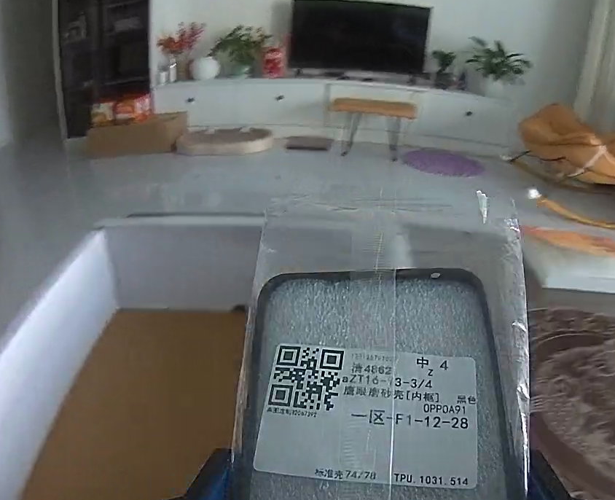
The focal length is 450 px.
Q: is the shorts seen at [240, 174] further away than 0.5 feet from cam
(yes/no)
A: shorts not visible
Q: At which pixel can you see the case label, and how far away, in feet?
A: [371, 415], 0.4 feet
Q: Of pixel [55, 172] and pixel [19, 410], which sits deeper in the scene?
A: pixel [55, 172]
